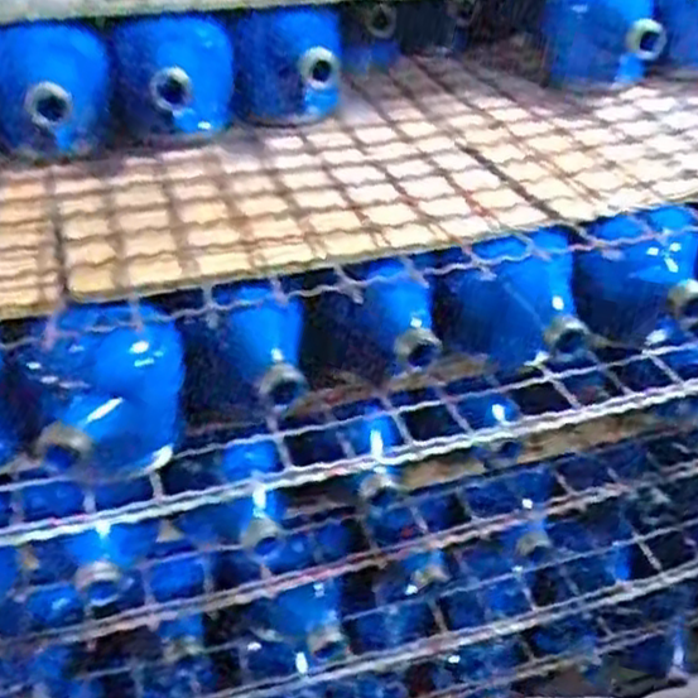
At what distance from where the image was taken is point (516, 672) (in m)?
0.73

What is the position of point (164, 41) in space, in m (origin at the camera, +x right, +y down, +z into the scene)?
(-0.116, -0.194, 0.572)

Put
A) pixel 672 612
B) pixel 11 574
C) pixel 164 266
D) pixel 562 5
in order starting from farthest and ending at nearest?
pixel 672 612 > pixel 562 5 > pixel 11 574 > pixel 164 266

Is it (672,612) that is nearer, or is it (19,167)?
(19,167)

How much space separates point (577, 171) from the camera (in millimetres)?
589

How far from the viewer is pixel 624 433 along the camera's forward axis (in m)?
0.67

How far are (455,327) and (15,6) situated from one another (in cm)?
32.7

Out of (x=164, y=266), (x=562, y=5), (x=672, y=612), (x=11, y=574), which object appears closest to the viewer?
(x=164, y=266)

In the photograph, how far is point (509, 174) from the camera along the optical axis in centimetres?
58.9

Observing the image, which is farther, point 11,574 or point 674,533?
point 674,533

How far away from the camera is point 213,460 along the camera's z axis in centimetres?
52.7

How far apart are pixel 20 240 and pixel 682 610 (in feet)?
2.03

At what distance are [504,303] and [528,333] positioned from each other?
0.03 meters

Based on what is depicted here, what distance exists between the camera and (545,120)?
66.0cm

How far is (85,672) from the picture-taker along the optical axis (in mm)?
613

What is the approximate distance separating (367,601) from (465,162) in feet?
1.07

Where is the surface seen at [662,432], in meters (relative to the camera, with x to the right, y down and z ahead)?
(0.239, 0.064, 0.678)

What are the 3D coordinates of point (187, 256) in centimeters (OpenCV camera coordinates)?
(-8.9, -5.1, 49.6)

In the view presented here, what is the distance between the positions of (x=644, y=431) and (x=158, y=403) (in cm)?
37.3

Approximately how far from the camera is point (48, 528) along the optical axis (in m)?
0.47

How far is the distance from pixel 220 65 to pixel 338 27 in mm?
86

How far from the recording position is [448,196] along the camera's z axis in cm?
56.5
